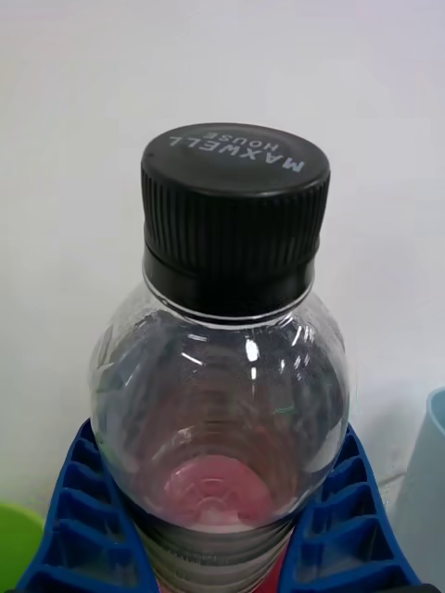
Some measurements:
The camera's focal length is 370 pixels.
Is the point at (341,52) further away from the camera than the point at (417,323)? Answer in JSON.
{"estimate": false}
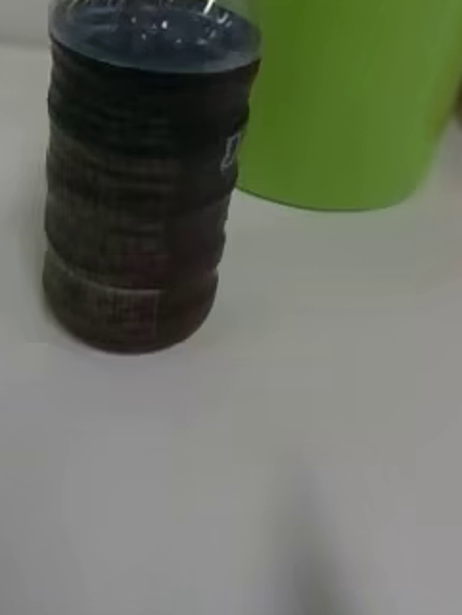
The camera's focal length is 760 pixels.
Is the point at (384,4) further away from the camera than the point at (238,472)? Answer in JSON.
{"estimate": true}
